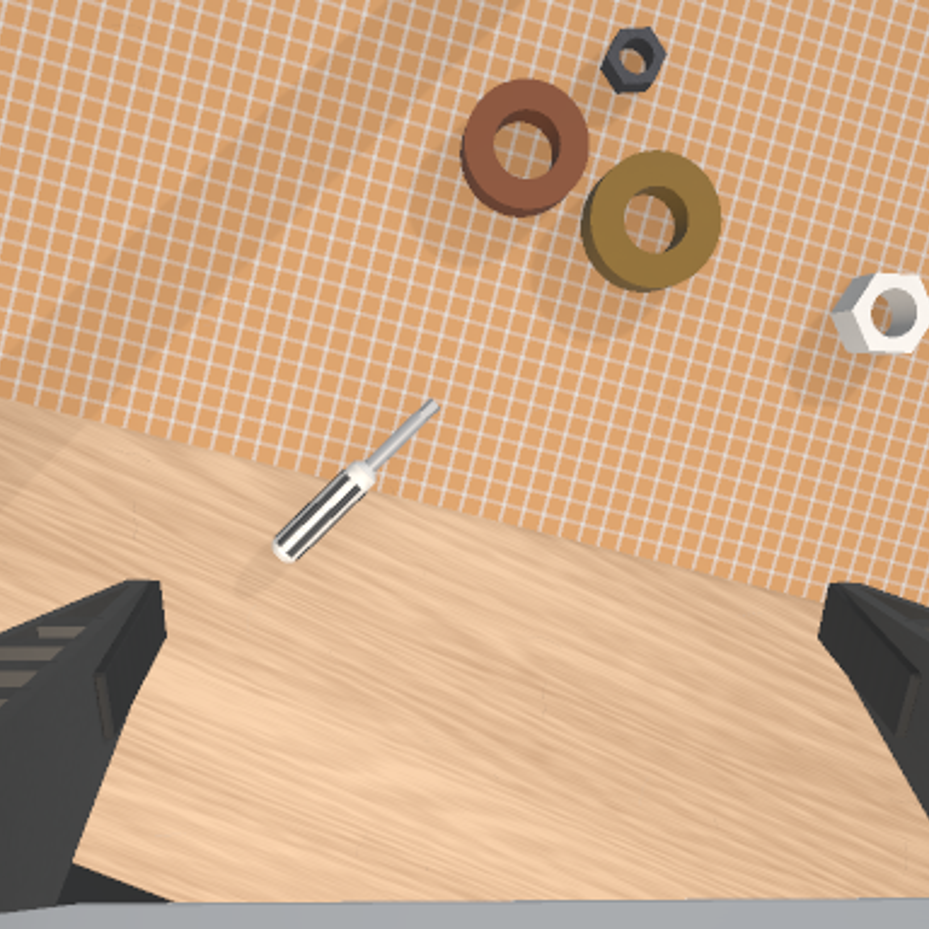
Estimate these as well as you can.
Operator: Is 20 cm more than the distance from the fingertips to the screwdriver? Reply YES or NO.
Robot: NO.
Operator: Are the gripper fingertips closer than 21 cm to the nut seen at (644, 49)? Reply YES or NO.
Robot: NO.
Operator: fingertips to the roll of tape seen at (685, 211) under 60 cm? Reply YES or NO.
Robot: YES.
Operator: Report the horizontal and vertical correction that brings the gripper in line with the roll of tape seen at (550, 122). Answer in a sentence.
Robot: The move is 5.1 cm right and 6.4 cm up.
Operator: how much do we shift the wrist sideways to center the fingers on the point at (884, 422)
Tell me briefly.
Robot: Roughly 23.4 cm right.
Operator: In gripper-forward terms, how far away is the point at (579, 763) from the tips? Answer in a sentence.
Robot: That'd be 26.0 cm.
Operator: wrist camera vertical offset from the gripper axis to the point at (579, 763)
Tell me briefly.
Robot: A correction of 25.3 cm down.
Operator: What's the range from the camera to the nut seen at (901, 306)? Tell me briefly.
Robot: About 42.7 cm from the camera.
